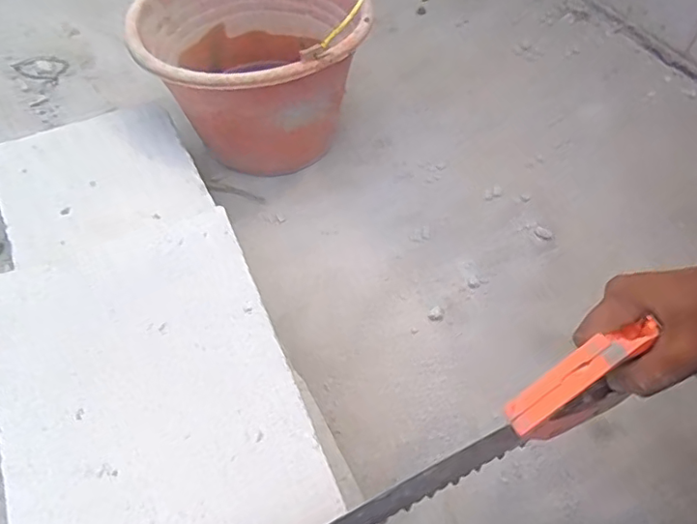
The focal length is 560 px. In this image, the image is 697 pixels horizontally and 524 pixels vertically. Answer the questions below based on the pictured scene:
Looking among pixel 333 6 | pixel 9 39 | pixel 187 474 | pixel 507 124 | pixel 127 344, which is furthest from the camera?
pixel 9 39

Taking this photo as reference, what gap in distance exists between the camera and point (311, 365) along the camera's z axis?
0.608 metres

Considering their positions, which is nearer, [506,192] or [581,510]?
[581,510]

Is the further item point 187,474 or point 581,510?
point 581,510

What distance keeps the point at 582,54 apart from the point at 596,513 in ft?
2.579

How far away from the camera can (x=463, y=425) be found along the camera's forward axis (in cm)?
57.4

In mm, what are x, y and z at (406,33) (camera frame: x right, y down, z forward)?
(105, -409, 967)

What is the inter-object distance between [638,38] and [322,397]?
887mm

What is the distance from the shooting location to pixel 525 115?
33.54 inches

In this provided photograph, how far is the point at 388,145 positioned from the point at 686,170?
0.453m

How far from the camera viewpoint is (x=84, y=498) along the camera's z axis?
1.280 feet

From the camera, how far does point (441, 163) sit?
794mm

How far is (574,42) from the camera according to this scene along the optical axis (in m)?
0.986

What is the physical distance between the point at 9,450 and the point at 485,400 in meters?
0.415

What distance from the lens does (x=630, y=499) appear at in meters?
0.534

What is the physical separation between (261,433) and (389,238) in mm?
355

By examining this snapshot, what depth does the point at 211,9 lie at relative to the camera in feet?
2.493

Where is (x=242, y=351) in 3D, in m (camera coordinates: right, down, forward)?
(-0.081, 0.068, 0.447)

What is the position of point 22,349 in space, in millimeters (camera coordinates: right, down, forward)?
(-245, 65, 450)

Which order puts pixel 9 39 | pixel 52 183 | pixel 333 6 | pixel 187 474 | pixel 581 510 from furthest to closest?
pixel 9 39, pixel 333 6, pixel 52 183, pixel 581 510, pixel 187 474

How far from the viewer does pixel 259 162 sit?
28.92 inches

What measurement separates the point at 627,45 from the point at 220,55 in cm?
73.1
